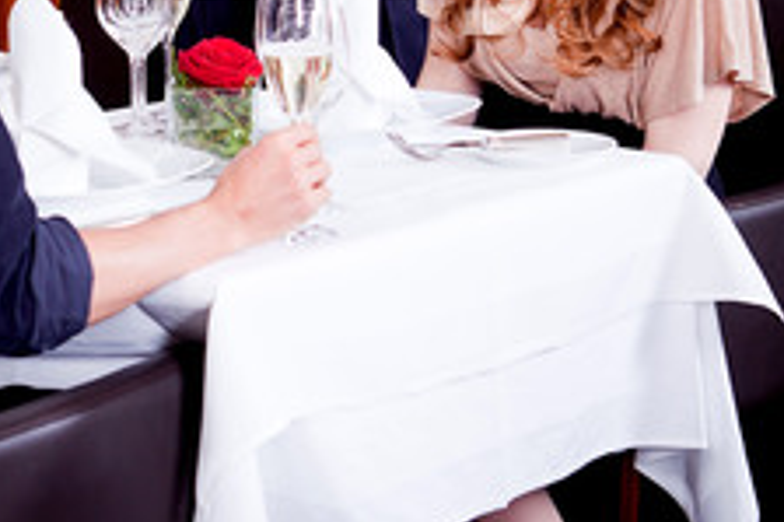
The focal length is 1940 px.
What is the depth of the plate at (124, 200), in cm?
173.9
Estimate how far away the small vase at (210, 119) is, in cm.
193.8
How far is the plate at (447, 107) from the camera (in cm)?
214.6
